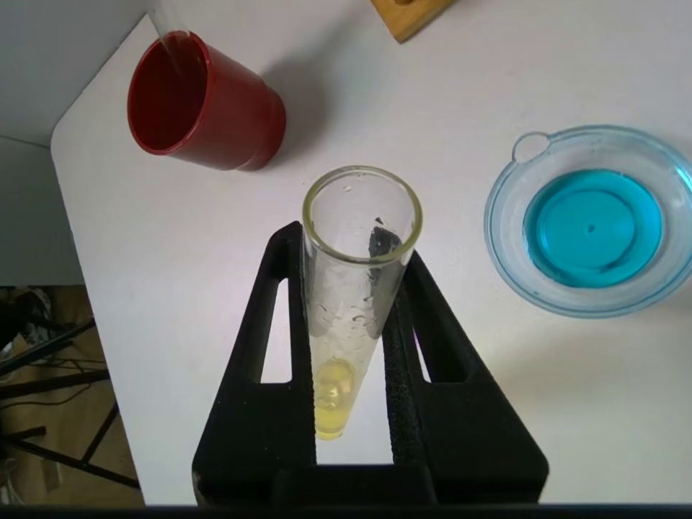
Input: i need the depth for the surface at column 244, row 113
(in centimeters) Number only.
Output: 30.5
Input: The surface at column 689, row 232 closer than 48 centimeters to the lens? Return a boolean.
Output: true
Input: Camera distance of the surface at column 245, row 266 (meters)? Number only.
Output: 0.373
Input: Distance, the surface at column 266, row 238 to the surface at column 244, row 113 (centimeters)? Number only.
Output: 10.0
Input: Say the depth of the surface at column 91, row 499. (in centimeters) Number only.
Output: 168.8
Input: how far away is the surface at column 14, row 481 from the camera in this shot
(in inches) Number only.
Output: 77.6
